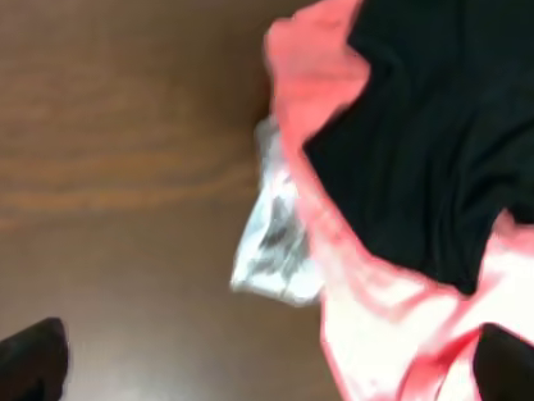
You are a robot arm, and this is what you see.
Q1. Gripper needs to go left or right to reach the black cloth at 514,114?
A1. right

Q2. How far ahead along the tool axis is the black cloth at 514,114 from the TCP, in meters? Round it.
A2. 0.25 m

